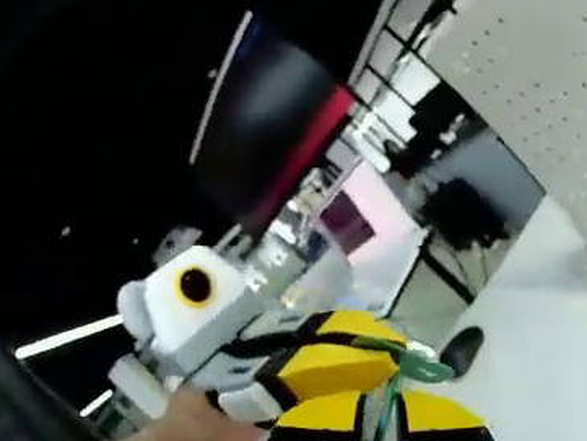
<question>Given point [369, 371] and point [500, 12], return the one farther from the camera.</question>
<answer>point [500, 12]</answer>
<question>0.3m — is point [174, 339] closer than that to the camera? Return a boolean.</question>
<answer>true</answer>
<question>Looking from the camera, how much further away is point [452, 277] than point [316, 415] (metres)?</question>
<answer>0.840</answer>
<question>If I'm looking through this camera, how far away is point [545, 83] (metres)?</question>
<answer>0.265</answer>
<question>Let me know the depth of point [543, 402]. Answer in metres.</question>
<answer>0.265</answer>
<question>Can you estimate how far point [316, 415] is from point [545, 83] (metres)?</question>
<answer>0.365</answer>
